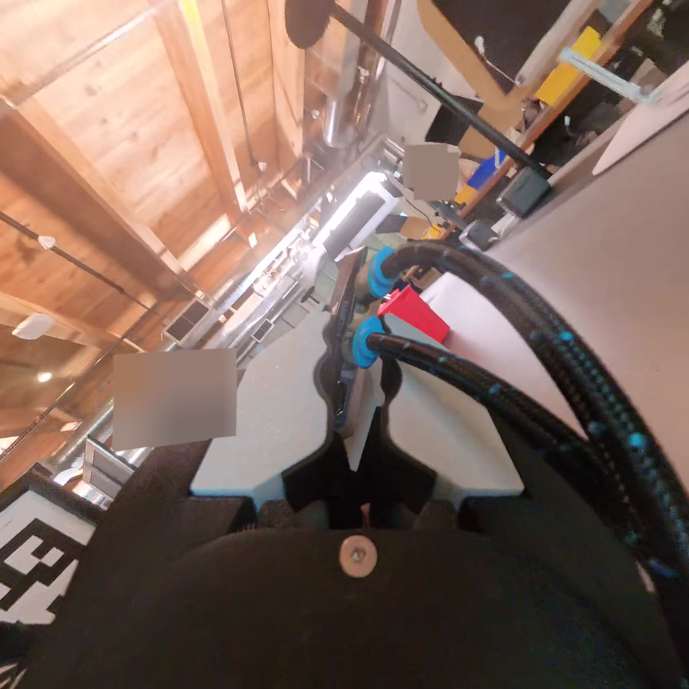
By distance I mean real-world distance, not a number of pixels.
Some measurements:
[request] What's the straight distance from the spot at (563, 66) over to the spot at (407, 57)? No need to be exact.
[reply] 4.1 m
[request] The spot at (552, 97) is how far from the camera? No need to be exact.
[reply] 1.6 m
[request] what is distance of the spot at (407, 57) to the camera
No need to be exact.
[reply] 4.5 m
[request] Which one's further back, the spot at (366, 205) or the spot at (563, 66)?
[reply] The spot at (563, 66)
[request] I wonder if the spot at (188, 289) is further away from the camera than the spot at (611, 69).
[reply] Yep
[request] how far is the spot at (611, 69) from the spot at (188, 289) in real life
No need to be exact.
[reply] 5.1 m
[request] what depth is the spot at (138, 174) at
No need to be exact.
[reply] 3.2 m
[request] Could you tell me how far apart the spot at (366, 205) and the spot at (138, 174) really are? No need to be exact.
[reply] 3.4 m
